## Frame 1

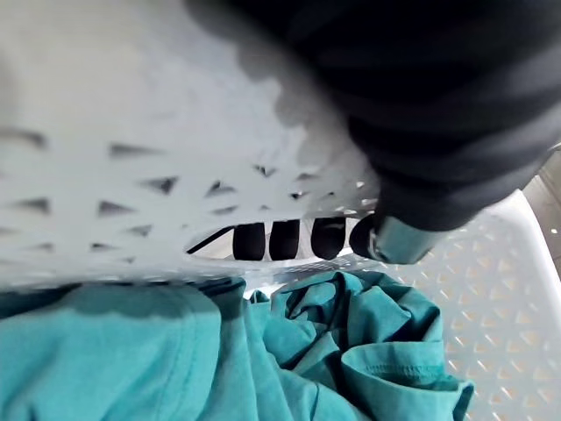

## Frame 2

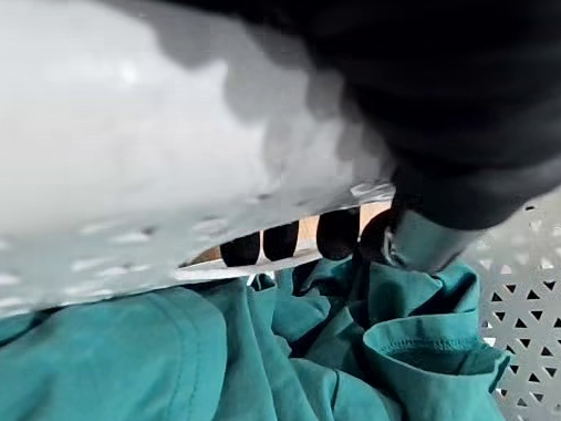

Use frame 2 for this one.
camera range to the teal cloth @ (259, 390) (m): 0.121
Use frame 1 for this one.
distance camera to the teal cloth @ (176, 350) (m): 0.119
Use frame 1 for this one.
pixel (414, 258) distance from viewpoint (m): 0.108
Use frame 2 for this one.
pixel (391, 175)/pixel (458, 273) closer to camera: pixel (391, 175)
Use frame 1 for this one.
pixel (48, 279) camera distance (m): 0.102
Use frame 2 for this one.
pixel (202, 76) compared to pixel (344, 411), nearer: pixel (202, 76)
